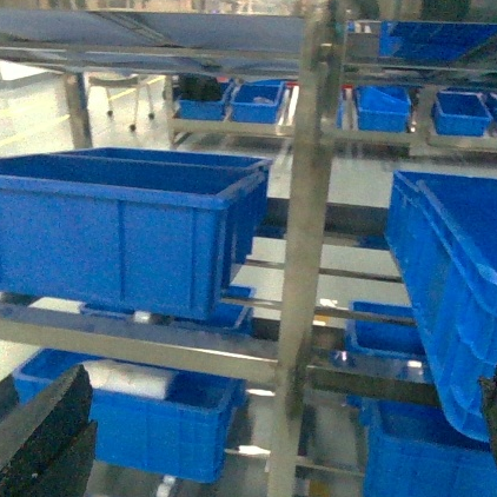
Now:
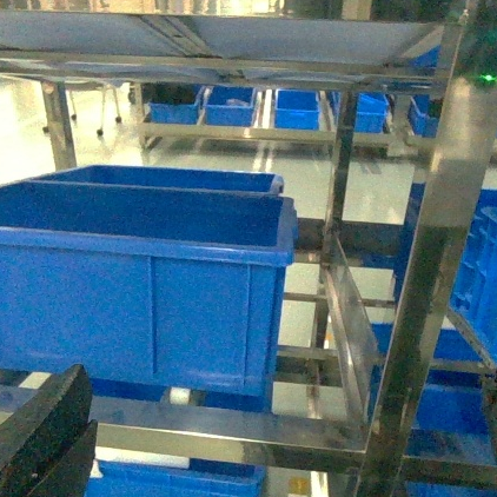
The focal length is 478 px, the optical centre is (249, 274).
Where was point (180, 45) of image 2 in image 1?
[146, 36]
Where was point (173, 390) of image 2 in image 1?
[137, 312]
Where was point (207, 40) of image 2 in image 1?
[162, 32]
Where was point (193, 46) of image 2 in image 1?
[155, 37]
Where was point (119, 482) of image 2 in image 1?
[104, 406]
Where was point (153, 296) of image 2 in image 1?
[120, 233]
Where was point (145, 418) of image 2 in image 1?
[111, 329]
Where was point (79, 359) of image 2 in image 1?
[65, 285]
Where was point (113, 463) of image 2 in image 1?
[100, 390]
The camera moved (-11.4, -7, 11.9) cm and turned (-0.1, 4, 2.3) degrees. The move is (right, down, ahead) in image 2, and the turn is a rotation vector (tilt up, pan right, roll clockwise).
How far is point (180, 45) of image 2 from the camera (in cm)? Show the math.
Same point in image 1: (146, 36)
Lens distortion: small
Without the rotation = (146, 36) rotated by (0.1, -4, -2.3) degrees = (101, 36)
Disparity in x = 101 - 180 = -79 px
Pixels from centre = 101 - 249 = -148 px
Depth = (focal length * move right - pixels from centre * move ahead) / disparity = (478 * (-11.4) - (-148) * 11.9) / (-79) = (-5449.2 - (-1761.2)) / (-79) = -3688 / (-79) = 46.7 cm
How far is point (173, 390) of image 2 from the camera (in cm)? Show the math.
Same point in image 1: (137, 312)
Lens distortion: small
Without the rotation = (137, 312) rotated by (0.1, -4, -2.3) degrees = (103, 317)
Disparity in y = 317 - 390 = -73 px
Pixels from centre = 317 - 274 = 43 px
Depth = (focal length * move down - pixels from centre * move ahead) / disparity = (478 * (-7) - 43 * 11.9) / (-73) = (-3346 - 511.7) / (-73) = -3857.7 / (-73) = 52.8 cm
